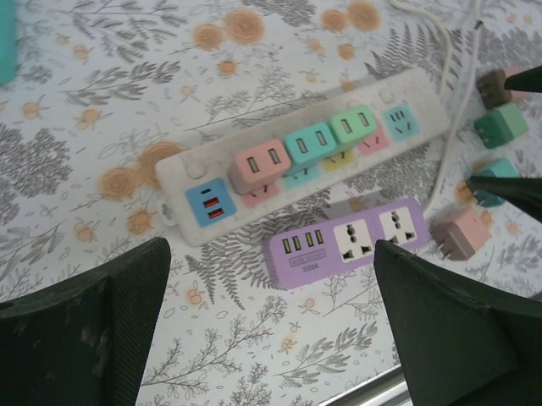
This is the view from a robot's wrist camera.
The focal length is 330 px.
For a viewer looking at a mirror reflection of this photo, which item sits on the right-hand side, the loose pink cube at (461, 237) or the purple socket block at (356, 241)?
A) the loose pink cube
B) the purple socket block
B
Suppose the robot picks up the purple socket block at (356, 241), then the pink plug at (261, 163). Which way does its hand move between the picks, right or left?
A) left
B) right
A
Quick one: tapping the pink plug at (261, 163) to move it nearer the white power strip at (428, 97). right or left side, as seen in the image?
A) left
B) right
A
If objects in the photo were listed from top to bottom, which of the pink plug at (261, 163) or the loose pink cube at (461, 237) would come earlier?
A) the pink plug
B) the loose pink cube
A
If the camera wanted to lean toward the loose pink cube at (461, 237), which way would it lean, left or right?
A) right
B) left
A
